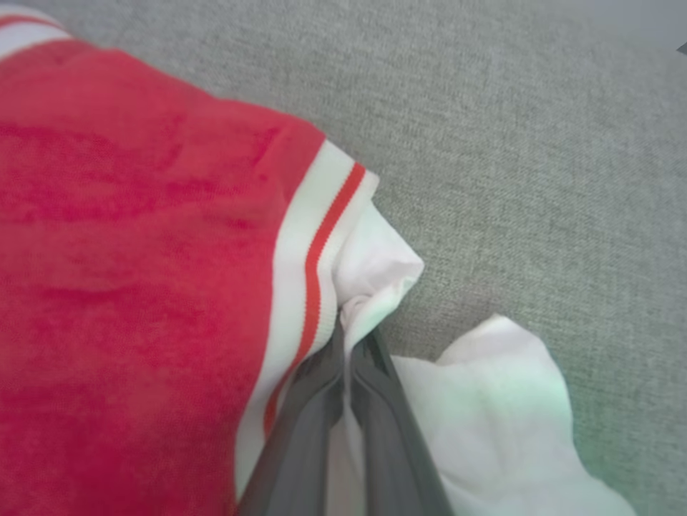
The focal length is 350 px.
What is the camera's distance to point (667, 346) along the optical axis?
116mm

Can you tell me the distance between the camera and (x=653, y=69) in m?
0.144

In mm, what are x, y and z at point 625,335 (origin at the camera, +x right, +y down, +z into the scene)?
(91, 25, 114)

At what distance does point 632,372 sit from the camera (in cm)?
11.2

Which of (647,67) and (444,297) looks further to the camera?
(647,67)

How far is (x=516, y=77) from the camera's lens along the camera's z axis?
12.8cm

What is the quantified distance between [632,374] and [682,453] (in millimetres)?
31

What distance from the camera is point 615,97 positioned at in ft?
0.446

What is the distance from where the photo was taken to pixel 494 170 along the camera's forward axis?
11.7 centimetres

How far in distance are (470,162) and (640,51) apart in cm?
10.4

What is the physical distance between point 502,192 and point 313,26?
83 mm

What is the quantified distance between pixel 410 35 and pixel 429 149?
44mm

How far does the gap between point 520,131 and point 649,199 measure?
0.180 feet

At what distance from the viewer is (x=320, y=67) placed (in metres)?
0.114

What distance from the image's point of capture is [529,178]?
4.68 inches

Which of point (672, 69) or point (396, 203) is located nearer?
point (396, 203)

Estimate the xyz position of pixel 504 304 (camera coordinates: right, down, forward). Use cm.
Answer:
(4.8, 1.4, 10.7)

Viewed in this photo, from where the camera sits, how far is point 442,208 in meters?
0.110

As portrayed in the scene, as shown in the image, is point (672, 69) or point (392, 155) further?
point (672, 69)

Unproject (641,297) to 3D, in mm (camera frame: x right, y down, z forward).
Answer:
(100, 13, 118)
